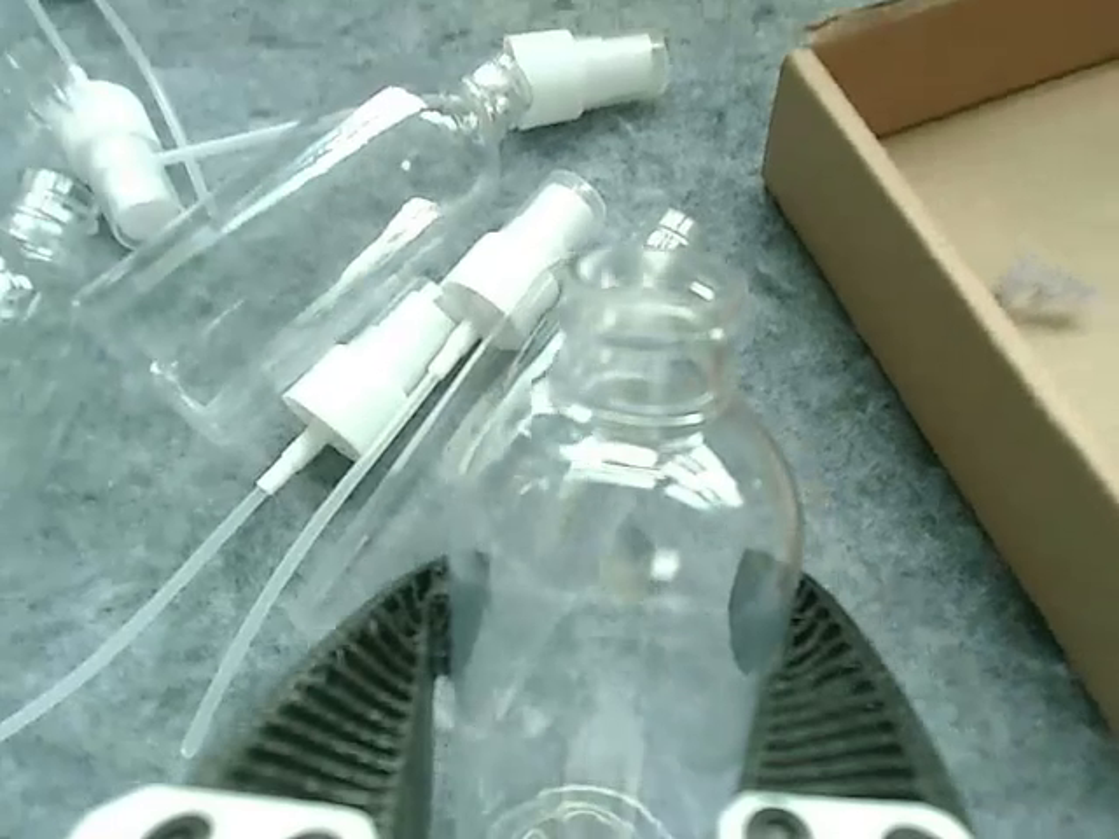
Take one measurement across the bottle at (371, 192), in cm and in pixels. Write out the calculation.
Real span ~ 13.4 cm
Endpoints: (156, 377), (559, 31)
Apparent span = sqrt((559 - 156)**2 + (377 - 31)**2) = 531 px
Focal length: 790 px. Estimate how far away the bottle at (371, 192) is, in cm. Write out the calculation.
Depth = focal length * real span / apparent span = 790 * 13.4 / 531 = 19.9 cm
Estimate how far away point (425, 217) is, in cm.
20.6
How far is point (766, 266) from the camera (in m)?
0.20
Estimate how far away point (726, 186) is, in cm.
20.7
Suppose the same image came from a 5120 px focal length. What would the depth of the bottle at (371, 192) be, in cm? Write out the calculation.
Depth = focal length * real span / apparent span = 5120 * 13.4 / 531 = 129.2 cm
